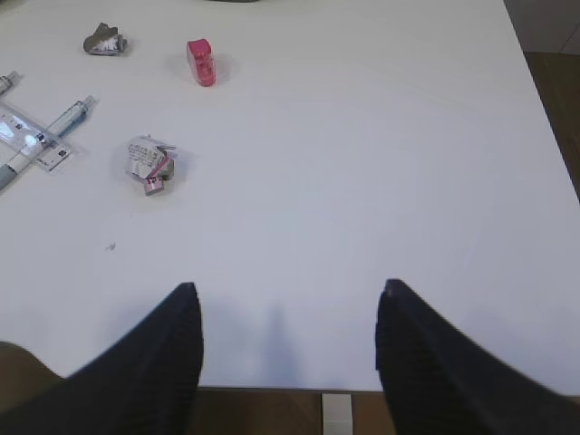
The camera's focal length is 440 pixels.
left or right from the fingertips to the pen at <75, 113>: left
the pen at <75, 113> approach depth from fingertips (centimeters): 29.8
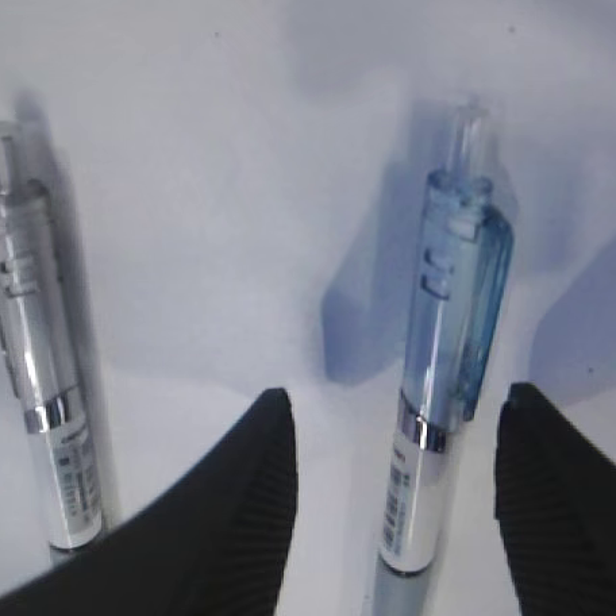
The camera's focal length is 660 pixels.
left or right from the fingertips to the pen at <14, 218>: left
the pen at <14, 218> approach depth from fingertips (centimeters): 1.3
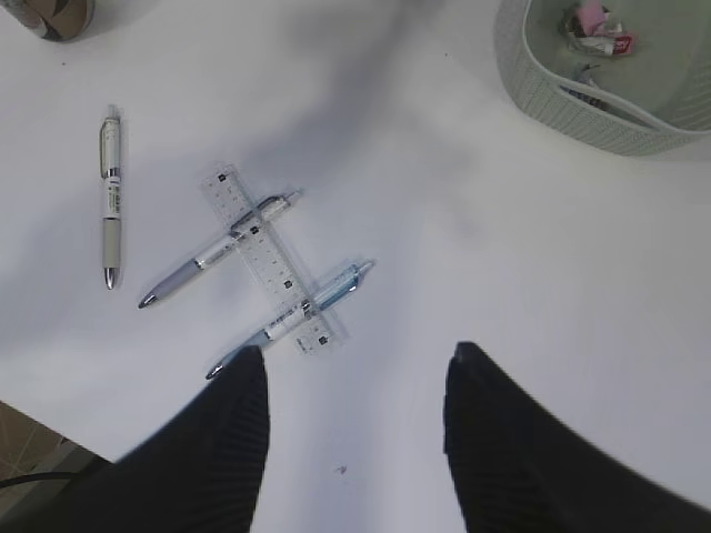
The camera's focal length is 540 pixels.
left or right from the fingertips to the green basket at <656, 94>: right
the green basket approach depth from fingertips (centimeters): 33.9
